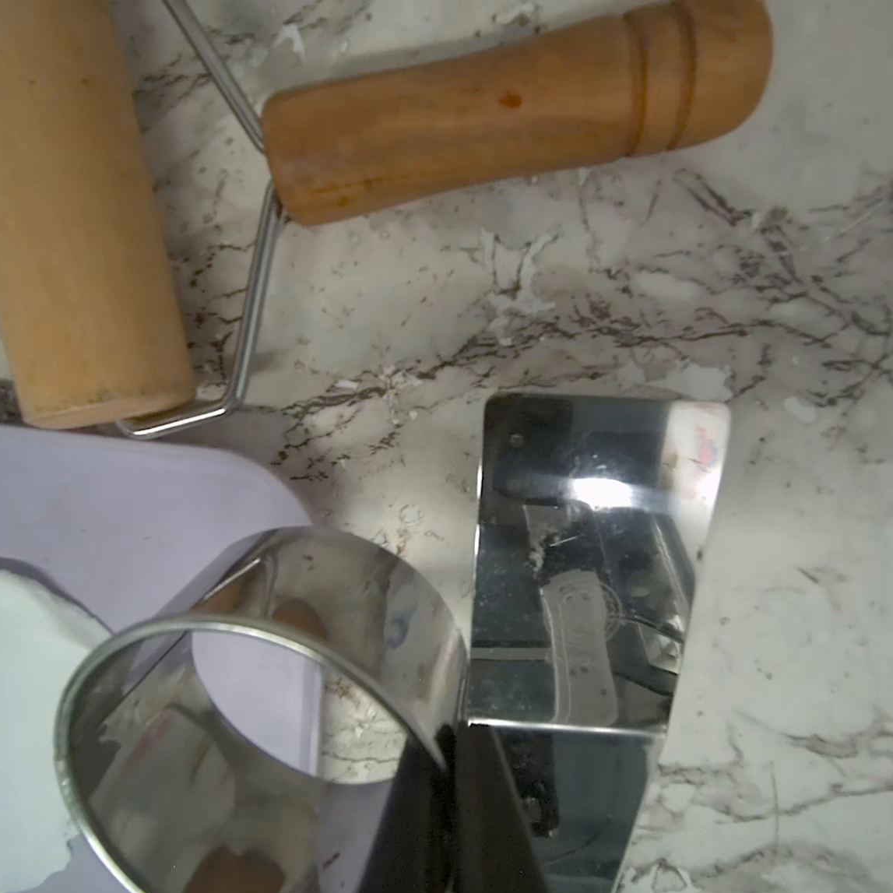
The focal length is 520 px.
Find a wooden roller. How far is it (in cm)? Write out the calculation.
Pixel: (606, 89)
Opposite edges: (269, 164), (772, 52)
Size in pixels = √((772 − 269)² + (164 − 52)²) = 515 px
Physical size ≈ 11.2 cm
Depth = focal length × physical size / size in pixels = 520 × 11.2 / 515 = 11.3 cm
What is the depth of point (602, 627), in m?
0.153
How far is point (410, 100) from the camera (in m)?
0.117
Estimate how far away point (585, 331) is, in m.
0.148
